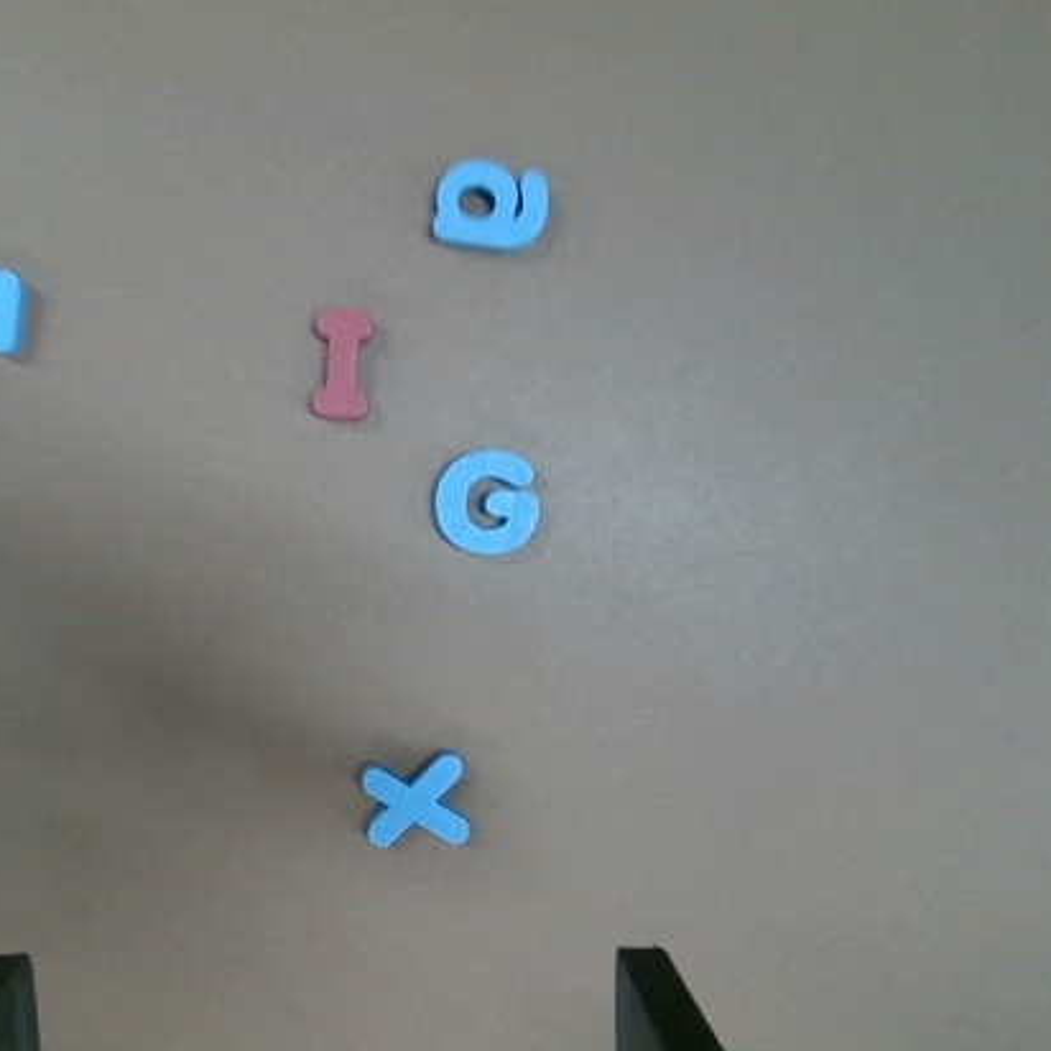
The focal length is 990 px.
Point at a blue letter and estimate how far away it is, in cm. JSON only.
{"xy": [516, 508], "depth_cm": 29.8}
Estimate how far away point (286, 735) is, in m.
0.311
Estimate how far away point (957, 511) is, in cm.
30.3
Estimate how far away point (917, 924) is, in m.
0.316
